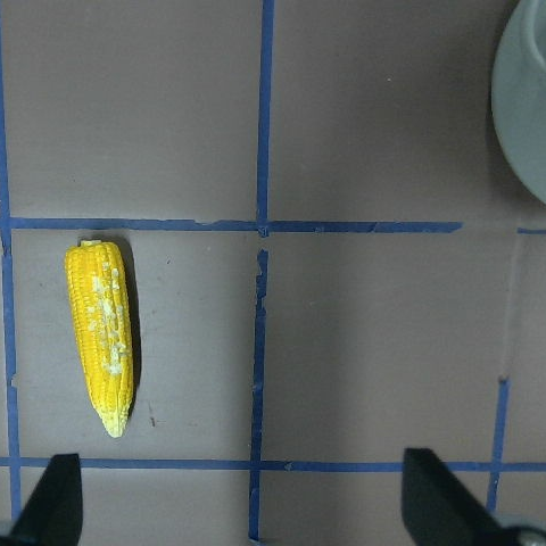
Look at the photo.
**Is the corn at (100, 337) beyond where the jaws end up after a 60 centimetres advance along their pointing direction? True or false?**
false

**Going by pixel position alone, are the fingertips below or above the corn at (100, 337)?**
In the picture, the fingertips are below the corn at (100, 337).

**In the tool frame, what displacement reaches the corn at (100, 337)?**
Go 9.9 centimetres to the left, 3.2 centimetres down and 31.1 centimetres forward.

